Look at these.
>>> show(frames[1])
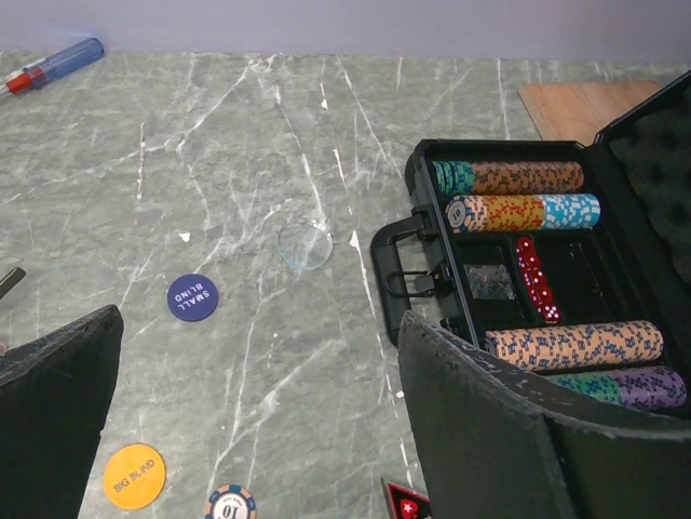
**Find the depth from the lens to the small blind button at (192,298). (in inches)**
17.6 inches.

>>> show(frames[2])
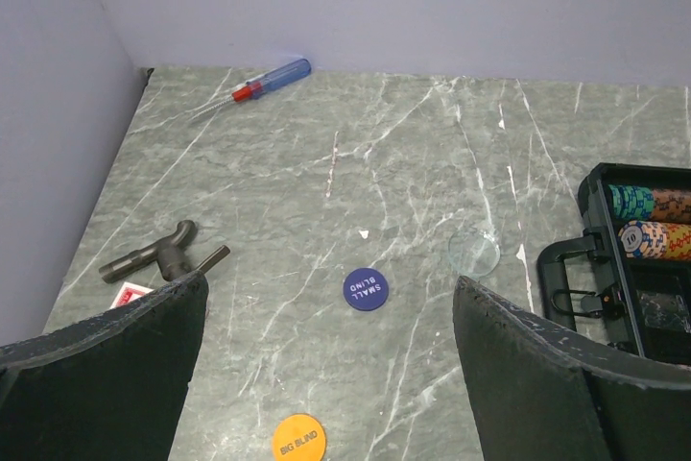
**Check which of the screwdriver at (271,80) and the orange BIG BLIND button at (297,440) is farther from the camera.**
The screwdriver.

